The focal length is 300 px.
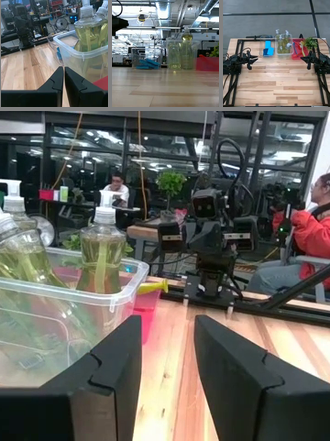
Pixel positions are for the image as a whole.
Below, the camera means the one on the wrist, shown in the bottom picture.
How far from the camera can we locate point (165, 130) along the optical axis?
4.54m

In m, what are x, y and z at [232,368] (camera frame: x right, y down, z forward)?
(0.016, 0.022, 0.071)

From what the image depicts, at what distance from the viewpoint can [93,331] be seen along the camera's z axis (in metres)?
0.32

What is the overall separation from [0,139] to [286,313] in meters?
5.78

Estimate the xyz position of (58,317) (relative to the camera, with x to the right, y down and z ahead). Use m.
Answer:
(-0.116, 0.045, 0.313)

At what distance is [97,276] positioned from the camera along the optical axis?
1.337ft

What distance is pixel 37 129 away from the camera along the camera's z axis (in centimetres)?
476.0

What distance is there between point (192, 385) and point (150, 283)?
9.92 inches

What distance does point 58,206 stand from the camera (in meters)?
4.54

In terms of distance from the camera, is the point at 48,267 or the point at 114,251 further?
the point at 114,251

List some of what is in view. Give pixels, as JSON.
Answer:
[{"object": "table", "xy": [270, 343]}]

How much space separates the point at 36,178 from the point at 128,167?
1.65 meters

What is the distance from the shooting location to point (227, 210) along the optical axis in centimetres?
63.1

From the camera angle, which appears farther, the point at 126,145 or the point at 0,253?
the point at 126,145

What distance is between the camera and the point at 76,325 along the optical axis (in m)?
0.32

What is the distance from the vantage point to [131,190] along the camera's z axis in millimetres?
4512

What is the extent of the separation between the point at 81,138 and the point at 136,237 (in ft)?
11.35

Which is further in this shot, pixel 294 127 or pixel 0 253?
pixel 294 127
